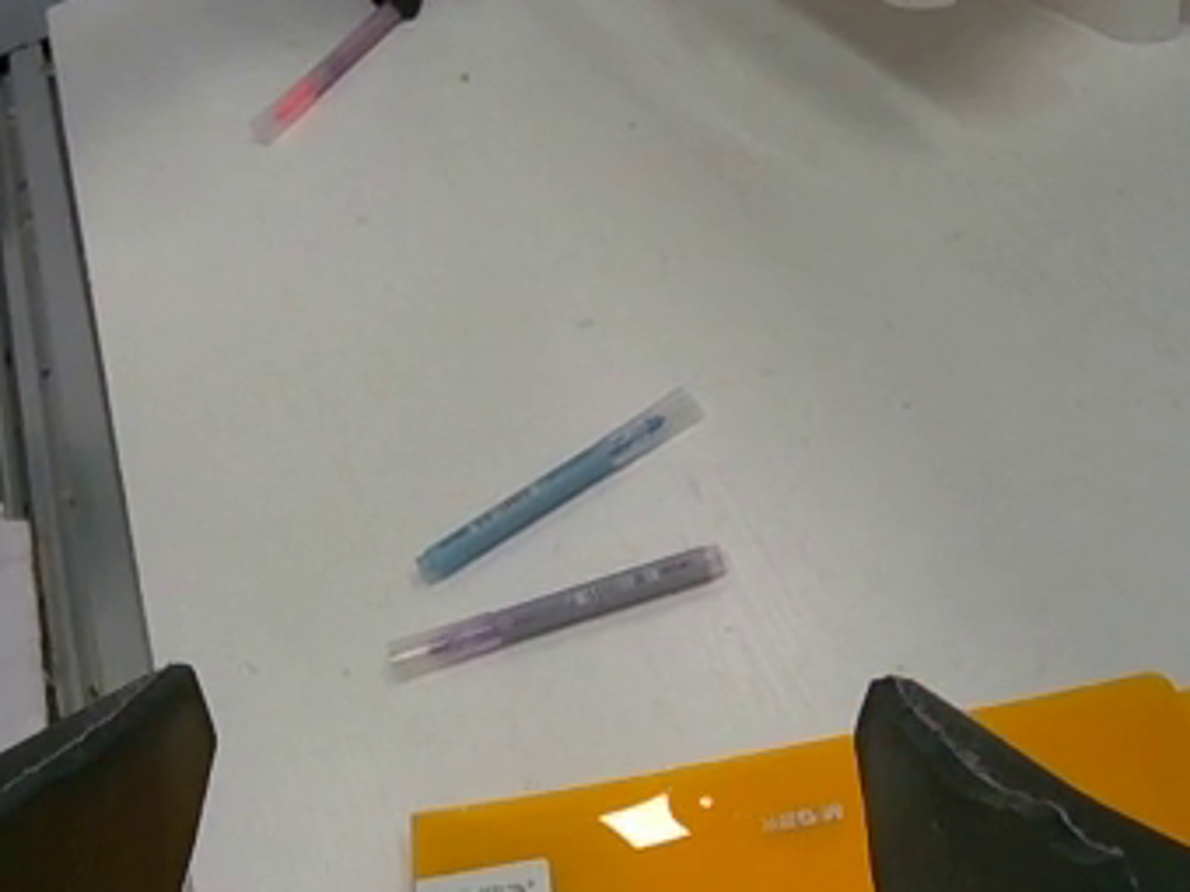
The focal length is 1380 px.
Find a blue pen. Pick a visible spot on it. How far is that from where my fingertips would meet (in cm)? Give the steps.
Where the fingertips would meet: pixel (531, 712), depth ~ 14.9 cm
Blue pen: pixel (638, 435), depth ~ 51.1 cm
Ahead = object depth - fingertip depth = 51.1 - 14.9 = 36.2 cm
Right of the fingertips ~ 2.5 cm
Down from the fingertips ~ -6.3 cm
Straight-line distance = sqrt(ahead**2 + right**2 + down**2) = sqrt(36.2**2 + 2.5**2 + (-6.3)**2) = 36.8 cm
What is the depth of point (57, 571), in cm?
56.2
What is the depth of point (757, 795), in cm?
41.8
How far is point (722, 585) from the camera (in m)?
0.471
